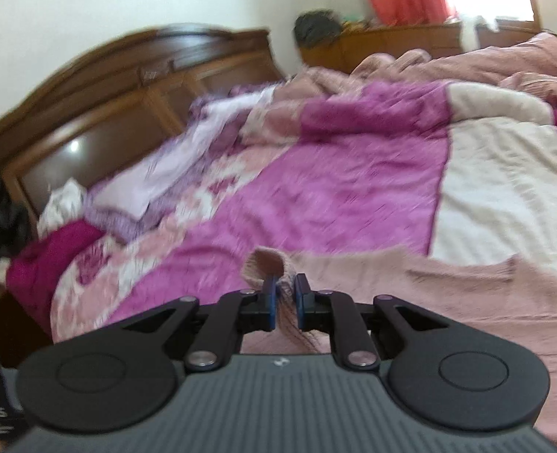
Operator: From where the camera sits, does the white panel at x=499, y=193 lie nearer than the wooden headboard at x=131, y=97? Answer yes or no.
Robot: yes
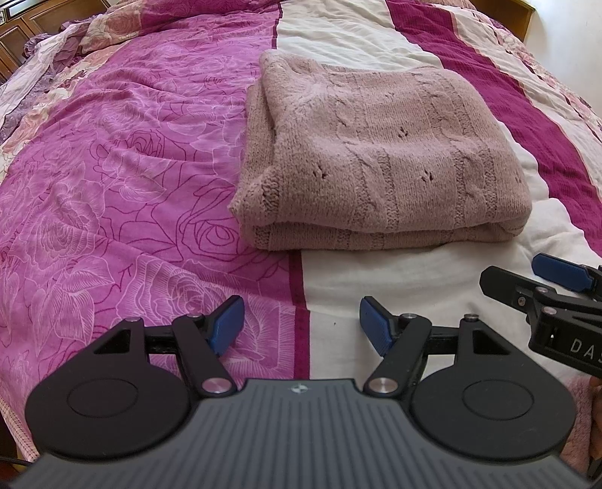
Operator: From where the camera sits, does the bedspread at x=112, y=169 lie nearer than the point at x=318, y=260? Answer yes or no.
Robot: no
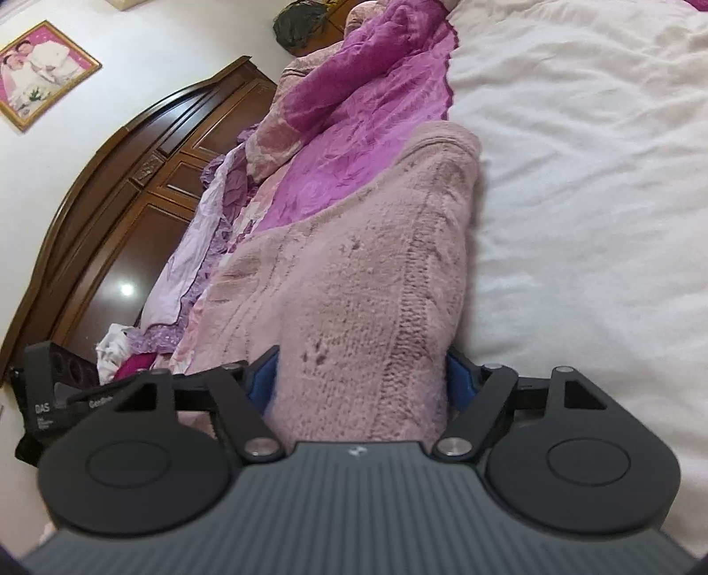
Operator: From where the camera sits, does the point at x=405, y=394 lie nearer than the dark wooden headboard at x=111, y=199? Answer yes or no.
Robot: yes
